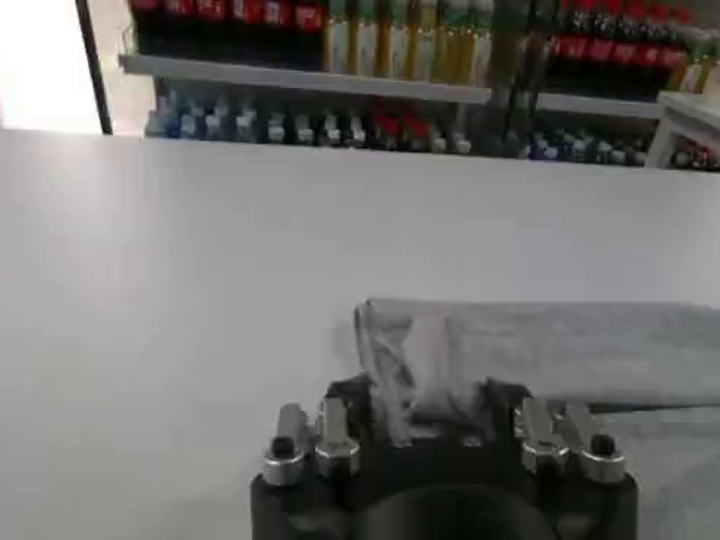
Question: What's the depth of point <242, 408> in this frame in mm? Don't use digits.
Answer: two hundred twenty-one millimetres

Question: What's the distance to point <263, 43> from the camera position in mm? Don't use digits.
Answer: one thousand one hundred seventy-five millimetres

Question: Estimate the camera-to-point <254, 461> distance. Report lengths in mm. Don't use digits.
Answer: one hundred ninety-eight millimetres

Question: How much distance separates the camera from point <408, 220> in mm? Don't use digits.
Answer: three hundred ninety-five millimetres

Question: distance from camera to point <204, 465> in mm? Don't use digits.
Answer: one hundred ninety-six millimetres

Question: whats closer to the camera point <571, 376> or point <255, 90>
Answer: point <571, 376>

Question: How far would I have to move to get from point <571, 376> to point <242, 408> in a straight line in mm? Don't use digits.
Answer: one hundred sixty-four millimetres

